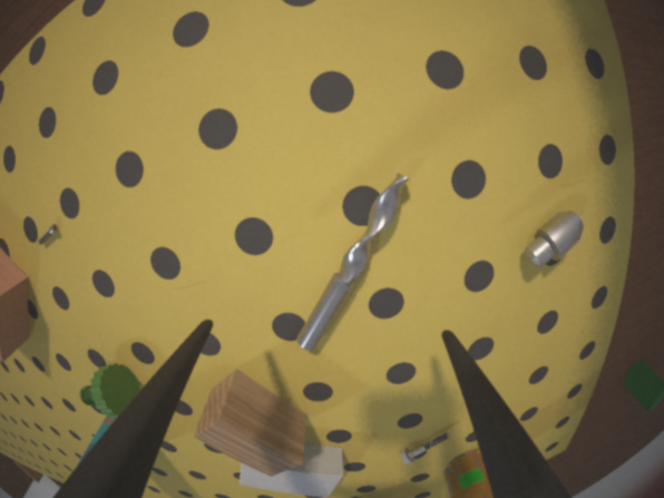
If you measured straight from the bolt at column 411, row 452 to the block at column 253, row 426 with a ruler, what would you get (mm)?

134mm

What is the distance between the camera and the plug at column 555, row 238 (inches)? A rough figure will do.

5in

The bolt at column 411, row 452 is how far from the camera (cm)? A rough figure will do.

20cm

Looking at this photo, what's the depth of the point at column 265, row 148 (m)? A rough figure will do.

0.13m

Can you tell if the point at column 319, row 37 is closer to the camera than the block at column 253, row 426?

yes

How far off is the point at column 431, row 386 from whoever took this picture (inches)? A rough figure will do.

7in

